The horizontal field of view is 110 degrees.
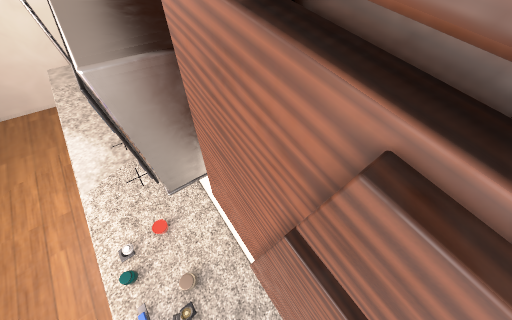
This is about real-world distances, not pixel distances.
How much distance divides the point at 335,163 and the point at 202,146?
479 mm

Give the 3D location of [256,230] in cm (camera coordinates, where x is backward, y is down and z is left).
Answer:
(-48.7, 19.1, -0.1)

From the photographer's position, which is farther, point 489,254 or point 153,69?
point 153,69

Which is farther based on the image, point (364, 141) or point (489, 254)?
point (364, 141)

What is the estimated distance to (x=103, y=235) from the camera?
1.332 metres

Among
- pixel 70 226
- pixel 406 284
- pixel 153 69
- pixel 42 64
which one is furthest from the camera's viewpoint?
pixel 42 64

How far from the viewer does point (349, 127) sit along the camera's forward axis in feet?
0.388

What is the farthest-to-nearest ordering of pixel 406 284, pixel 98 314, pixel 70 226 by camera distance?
pixel 70 226
pixel 98 314
pixel 406 284

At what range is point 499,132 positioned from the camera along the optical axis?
9.0 centimetres

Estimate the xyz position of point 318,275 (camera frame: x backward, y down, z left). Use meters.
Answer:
(-0.214, 0.137, -0.074)

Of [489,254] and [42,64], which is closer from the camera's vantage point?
[489,254]

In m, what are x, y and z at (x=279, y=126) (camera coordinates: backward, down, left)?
(-0.181, -0.034, -0.024)

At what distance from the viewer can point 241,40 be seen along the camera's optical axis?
0.549 ft

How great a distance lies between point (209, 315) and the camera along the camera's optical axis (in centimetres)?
114.7

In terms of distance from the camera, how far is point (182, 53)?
0.316 metres

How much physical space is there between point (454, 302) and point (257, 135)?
7.74 inches

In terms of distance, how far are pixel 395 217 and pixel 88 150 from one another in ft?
7.597

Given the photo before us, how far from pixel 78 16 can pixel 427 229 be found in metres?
0.855

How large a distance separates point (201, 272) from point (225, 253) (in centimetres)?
19.8

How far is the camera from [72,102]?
79.09 inches

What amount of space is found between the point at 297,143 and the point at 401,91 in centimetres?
8.4

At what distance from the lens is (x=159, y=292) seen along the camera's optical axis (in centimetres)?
118.5

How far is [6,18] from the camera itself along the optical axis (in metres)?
2.240
